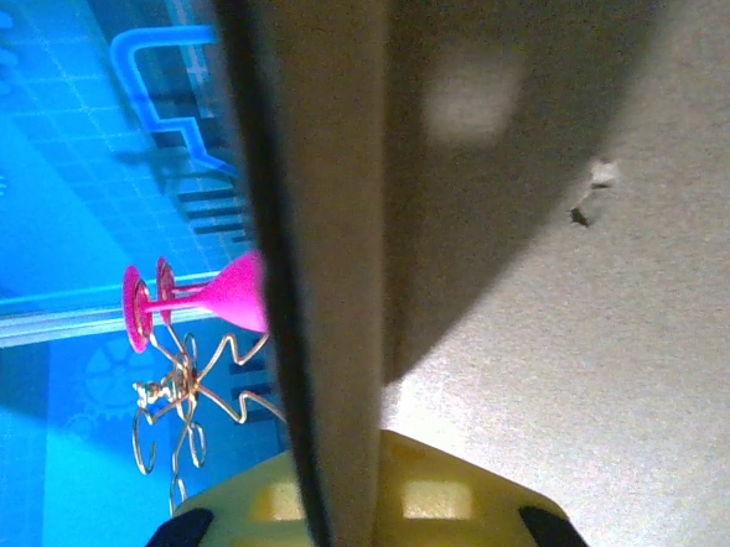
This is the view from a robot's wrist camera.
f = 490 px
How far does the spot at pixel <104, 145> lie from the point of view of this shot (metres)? 0.475 metres.
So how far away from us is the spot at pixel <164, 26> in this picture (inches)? 14.4 inches.
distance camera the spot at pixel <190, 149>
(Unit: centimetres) 50.3 centimetres.
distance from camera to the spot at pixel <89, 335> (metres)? 0.832 metres.
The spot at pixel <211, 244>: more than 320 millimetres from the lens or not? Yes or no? Yes.
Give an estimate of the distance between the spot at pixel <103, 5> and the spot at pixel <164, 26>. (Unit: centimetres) 4.2 centimetres.
